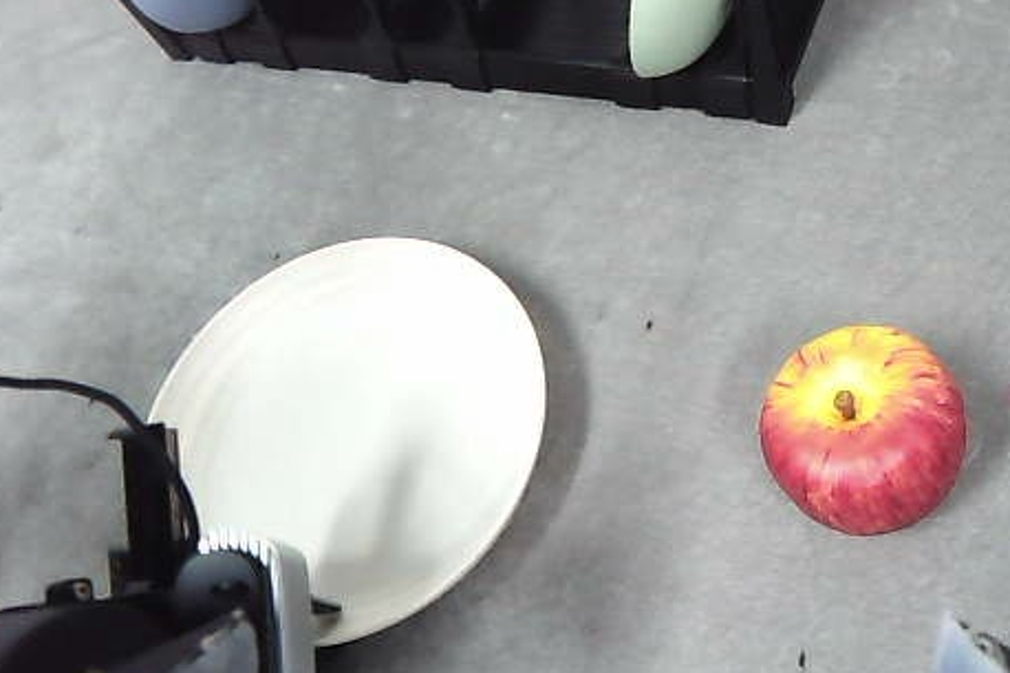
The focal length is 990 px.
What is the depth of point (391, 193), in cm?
52.7
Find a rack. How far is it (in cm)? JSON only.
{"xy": [561, 36], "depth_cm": 52.8}
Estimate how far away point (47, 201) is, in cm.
60.1
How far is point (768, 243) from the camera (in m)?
0.448
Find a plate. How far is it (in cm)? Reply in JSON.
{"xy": [349, 420], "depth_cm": 47.4}
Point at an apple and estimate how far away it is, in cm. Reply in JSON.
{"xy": [865, 431], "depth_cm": 33.3}
